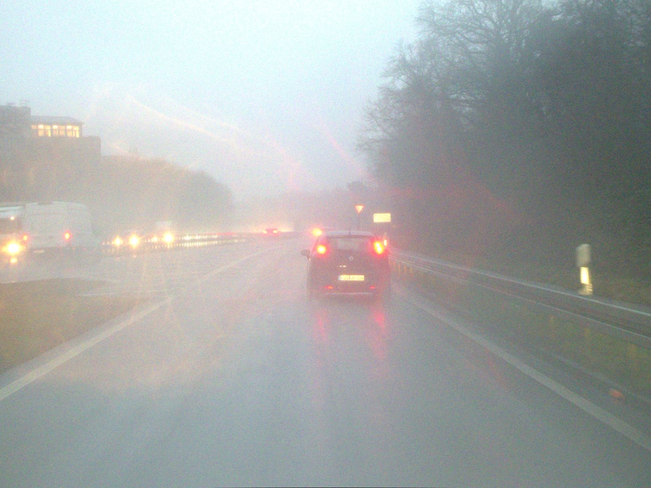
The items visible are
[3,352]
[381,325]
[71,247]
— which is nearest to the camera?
[3,352]

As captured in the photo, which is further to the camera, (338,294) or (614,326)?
(338,294)

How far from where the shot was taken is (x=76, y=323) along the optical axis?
70.5ft

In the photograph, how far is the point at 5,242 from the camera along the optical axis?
14.4 m

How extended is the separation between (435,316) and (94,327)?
26.4 feet

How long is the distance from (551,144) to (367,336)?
1228 centimetres

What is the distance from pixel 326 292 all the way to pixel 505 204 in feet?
39.7

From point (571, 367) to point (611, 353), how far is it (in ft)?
1.66

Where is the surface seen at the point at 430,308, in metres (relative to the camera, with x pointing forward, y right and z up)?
(26.85, 2.02, -1.24)

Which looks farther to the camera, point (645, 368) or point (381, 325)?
point (381, 325)

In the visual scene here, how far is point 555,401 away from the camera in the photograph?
49.0 feet

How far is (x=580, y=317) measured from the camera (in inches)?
591

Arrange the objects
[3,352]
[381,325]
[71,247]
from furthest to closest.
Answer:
[71,247] > [381,325] > [3,352]

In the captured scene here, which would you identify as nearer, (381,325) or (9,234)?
(9,234)

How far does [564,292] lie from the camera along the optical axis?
49.3 feet

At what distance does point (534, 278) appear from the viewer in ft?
49.4

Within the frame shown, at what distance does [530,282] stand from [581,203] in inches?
39.3

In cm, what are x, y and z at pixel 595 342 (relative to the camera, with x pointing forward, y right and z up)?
(1490, 288, -104)

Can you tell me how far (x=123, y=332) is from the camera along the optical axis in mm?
19958

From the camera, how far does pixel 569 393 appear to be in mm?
13011

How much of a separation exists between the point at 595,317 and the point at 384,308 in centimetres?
1217

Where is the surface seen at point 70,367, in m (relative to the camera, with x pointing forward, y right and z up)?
(15.24, -2.79, -1.34)

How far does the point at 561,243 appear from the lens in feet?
49.3
